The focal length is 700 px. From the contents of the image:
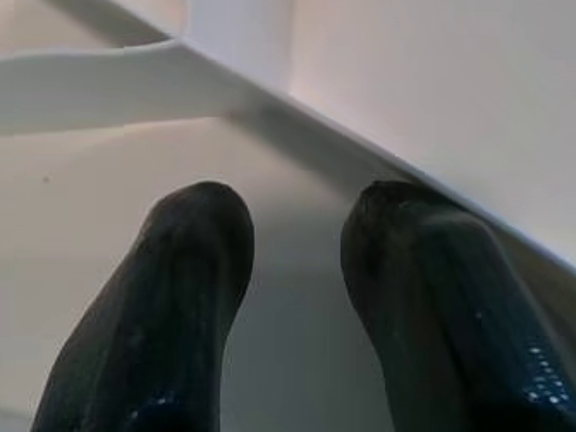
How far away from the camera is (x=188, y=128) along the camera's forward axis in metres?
0.131

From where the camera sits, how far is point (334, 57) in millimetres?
120

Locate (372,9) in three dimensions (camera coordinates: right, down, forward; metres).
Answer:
(0.015, -0.036, 0.120)

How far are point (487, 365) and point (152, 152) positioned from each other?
8.6cm

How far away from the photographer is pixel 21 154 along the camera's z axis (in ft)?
0.490

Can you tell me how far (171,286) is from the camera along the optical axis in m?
0.072

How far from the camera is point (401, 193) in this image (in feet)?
0.300

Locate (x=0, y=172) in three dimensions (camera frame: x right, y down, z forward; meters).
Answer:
(-0.064, -0.009, 0.151)

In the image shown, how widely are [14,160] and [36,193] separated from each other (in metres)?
0.011

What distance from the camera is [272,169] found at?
12.2 cm

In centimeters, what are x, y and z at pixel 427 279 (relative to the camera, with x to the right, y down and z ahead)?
(1.4, 0.6, 7.3)

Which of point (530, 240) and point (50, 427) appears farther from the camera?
point (530, 240)

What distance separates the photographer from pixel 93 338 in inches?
2.68

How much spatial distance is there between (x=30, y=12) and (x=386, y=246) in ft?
0.360

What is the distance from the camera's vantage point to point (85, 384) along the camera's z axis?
6.4 cm

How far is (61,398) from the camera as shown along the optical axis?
64 millimetres
